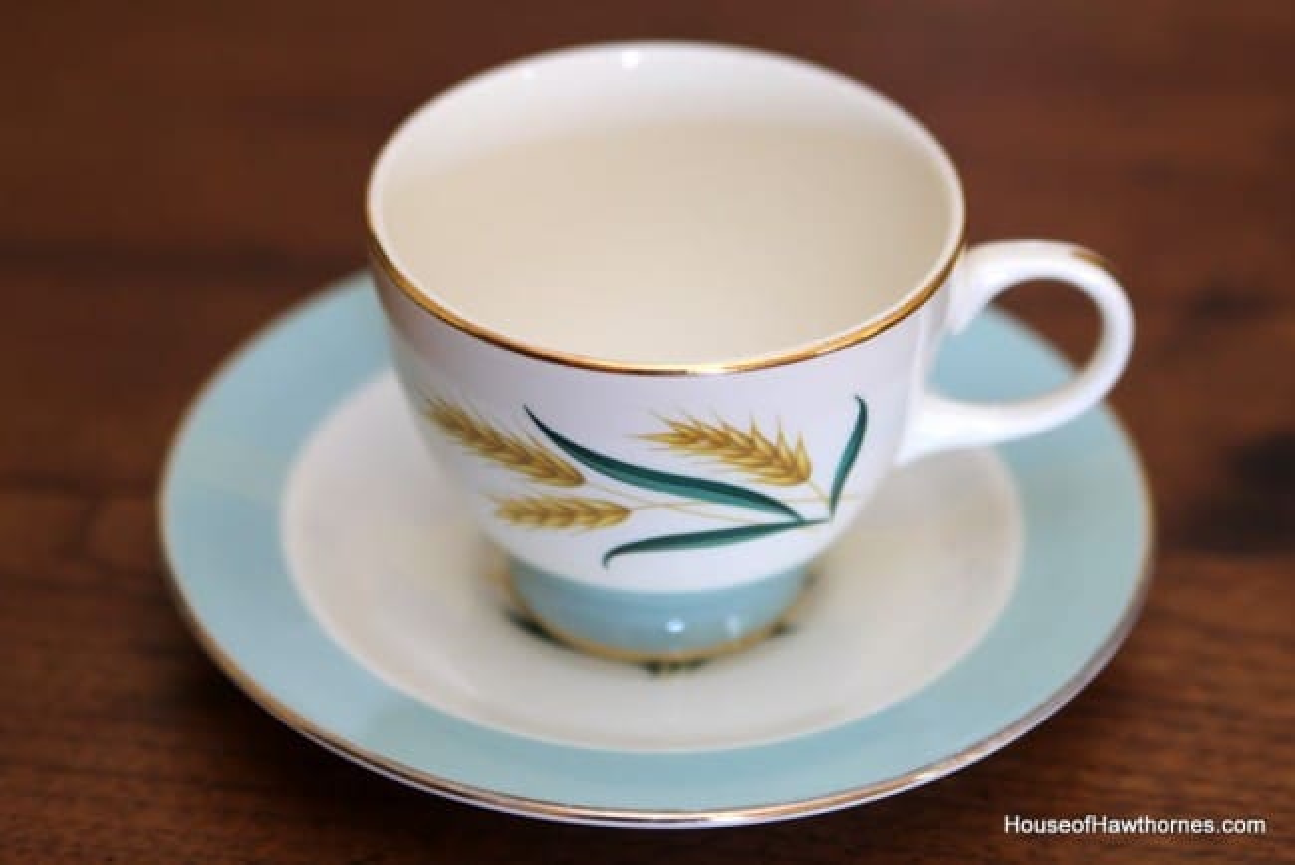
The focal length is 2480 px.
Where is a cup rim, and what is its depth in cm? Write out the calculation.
Position in the image: (670, 369)
Opposite edges: (365, 220), (963, 232)
Apparent size = sqrt((963 - 365)^2 + (232 - 220)^2) = 598 px
Physical size ≈ 8.3 cm
Depth = focal length * physical size / apparent size = 2480 * 8.3 / 598 = 34.4 cm
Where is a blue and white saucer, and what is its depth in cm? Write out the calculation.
Position in the image: (592, 732)
Opposite edges: (178, 573), (1126, 628)
Apparent size = sqrt((1126 - 178)^2 + (628 - 573)^2) = 950 px
Physical size ≈ 14.3 cm
Depth = focal length * physical size / apparent size = 2480 * 14.3 / 950 = 37.3 cm
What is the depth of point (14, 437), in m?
0.42
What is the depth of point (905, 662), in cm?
36.5
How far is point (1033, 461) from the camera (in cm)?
40.4
